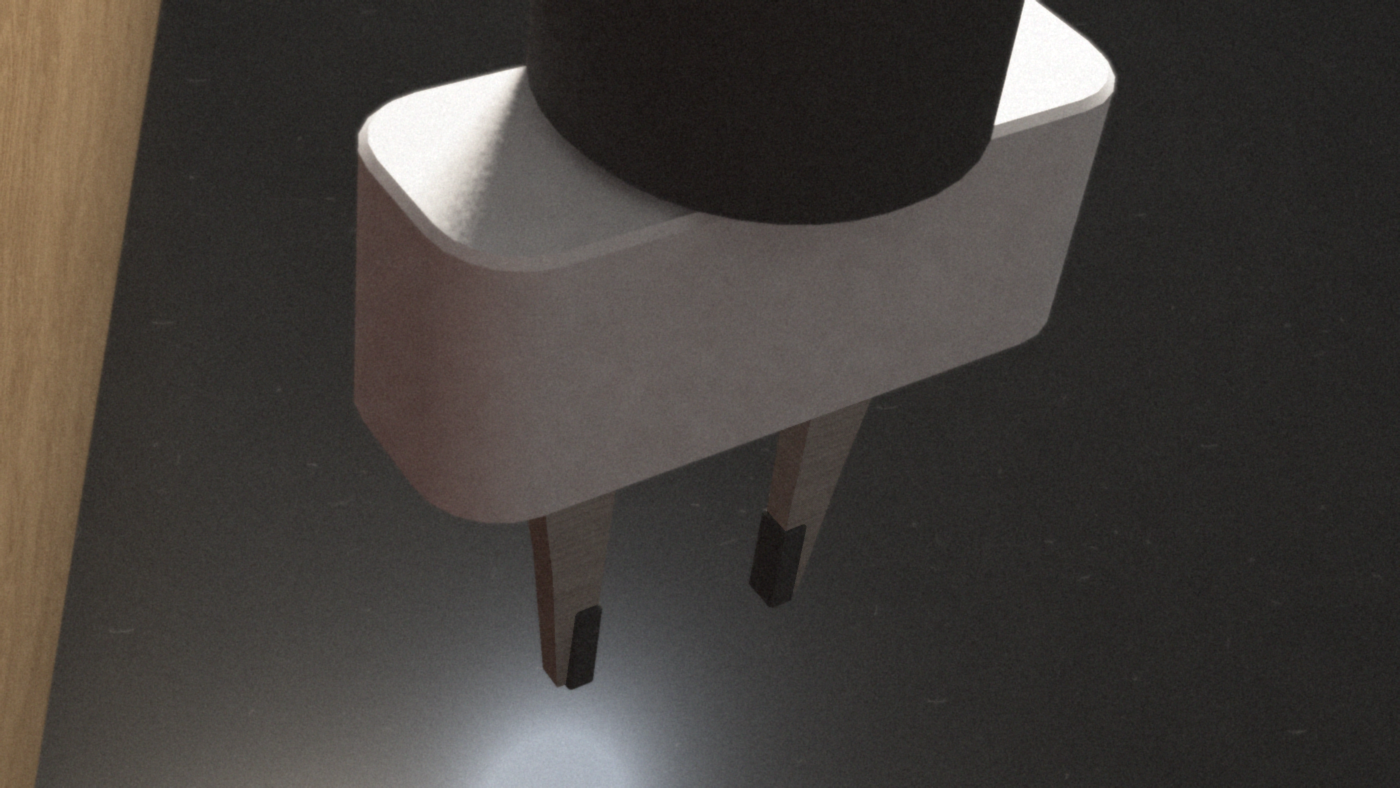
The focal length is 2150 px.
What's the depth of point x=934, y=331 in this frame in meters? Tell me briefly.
Roughly 0.36 m from the viewpoint.

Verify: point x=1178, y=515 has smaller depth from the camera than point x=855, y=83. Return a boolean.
False

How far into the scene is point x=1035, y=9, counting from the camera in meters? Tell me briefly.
Its depth is about 0.37 m.

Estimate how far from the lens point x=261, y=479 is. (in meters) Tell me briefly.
Close to 1.45 m.

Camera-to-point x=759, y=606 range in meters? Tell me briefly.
Estimated at 1.48 m.

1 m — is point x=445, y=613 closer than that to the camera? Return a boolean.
False

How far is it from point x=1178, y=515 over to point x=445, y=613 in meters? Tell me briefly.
I'd say 0.59 m.

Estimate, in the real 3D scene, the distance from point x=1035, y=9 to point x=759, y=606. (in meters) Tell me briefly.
They're about 1.13 m apart.

